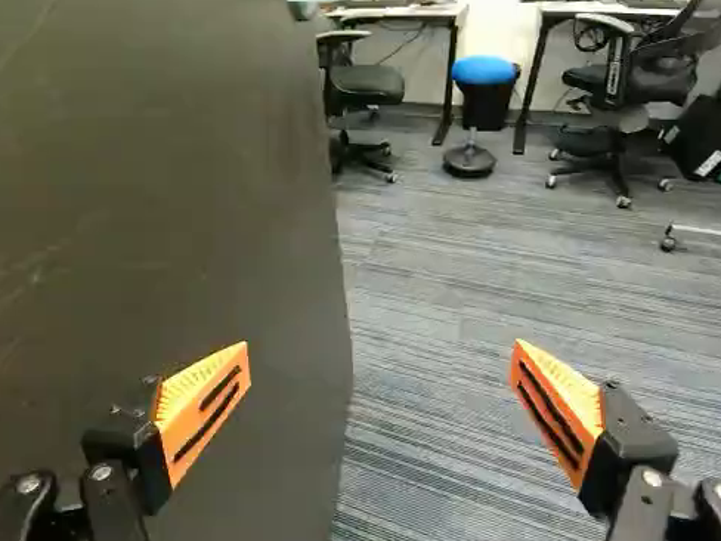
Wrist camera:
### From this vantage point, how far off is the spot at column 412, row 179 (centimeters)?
213.0

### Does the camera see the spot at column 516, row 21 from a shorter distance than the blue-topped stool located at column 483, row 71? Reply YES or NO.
NO

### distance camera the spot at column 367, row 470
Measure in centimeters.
93.2

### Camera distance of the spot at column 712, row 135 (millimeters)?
1916

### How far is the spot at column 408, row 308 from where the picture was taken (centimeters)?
135.8

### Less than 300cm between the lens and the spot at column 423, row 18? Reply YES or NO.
YES

